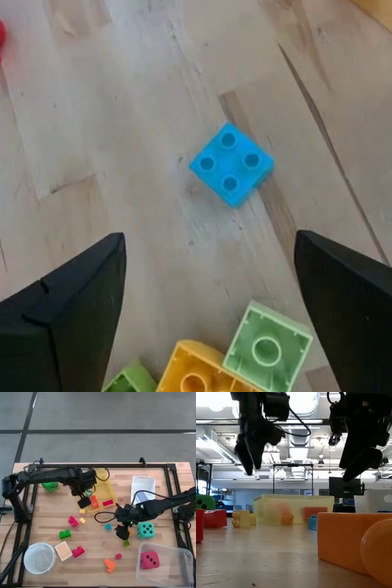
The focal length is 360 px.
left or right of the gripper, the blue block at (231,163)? right
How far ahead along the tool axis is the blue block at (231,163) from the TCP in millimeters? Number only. 82
